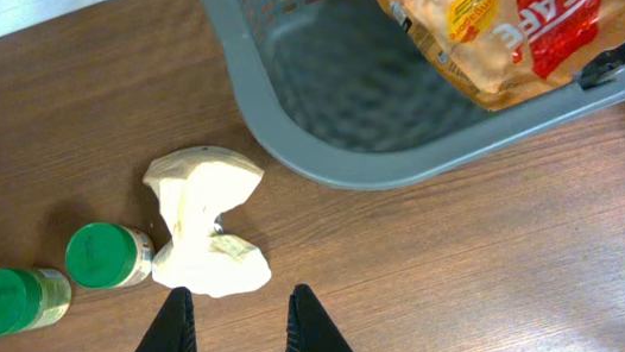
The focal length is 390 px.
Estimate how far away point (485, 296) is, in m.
0.42
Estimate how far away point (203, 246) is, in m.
0.40
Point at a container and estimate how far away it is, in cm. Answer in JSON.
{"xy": [19, 297], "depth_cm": 38.4}
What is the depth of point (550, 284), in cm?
41.3
